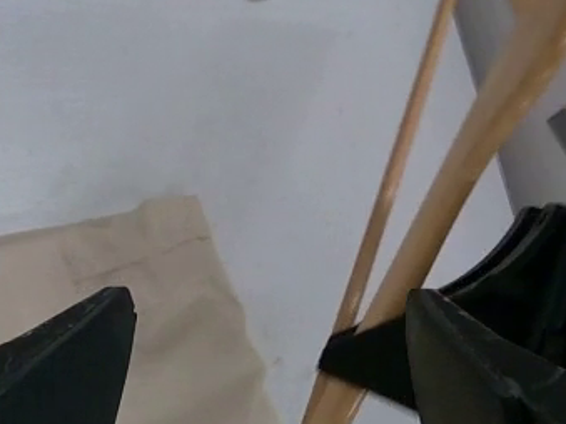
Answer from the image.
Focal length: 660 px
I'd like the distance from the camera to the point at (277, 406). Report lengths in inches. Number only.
19.7
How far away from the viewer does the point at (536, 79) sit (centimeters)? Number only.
25.8
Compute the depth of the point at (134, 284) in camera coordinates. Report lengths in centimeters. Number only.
41.4
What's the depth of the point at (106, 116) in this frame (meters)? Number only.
0.482
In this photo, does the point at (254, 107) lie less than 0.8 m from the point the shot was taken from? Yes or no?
Yes.
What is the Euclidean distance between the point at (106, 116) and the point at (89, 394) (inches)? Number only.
15.3
